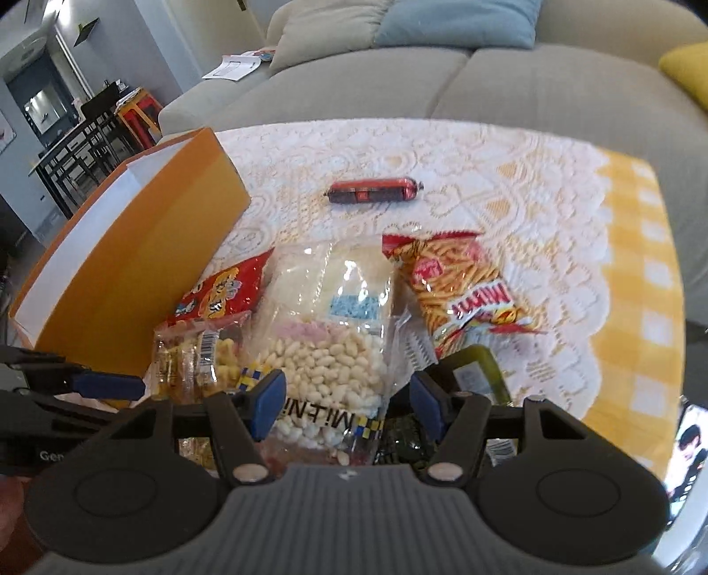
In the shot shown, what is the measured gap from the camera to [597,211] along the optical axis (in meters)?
0.235

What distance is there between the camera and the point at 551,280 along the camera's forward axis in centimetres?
21.4

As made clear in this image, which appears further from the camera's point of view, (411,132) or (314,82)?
(314,82)

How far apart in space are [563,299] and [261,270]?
23.2 centimetres

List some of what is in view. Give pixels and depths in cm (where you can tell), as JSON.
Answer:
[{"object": "yellow checked cloth", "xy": [637, 274]}, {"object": "dark green packet", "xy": [478, 376], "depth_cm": 15.2}, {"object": "grey sofa", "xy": [487, 80], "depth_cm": 45.6}]

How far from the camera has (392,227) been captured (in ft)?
0.963

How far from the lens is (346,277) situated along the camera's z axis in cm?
23.5

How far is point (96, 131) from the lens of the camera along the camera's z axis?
217.4 cm

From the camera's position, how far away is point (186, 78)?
6.162ft

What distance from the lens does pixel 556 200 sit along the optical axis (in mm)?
257

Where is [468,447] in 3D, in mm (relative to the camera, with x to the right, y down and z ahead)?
(26, 33, 65)

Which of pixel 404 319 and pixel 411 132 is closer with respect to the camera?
pixel 404 319

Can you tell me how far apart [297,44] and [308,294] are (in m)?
1.022

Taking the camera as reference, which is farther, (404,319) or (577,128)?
(577,128)

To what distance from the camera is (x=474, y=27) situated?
539 millimetres

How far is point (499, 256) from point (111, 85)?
3366 mm

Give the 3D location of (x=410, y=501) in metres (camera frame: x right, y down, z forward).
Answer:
(0.010, 0.034, 0.048)

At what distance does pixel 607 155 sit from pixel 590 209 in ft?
0.419
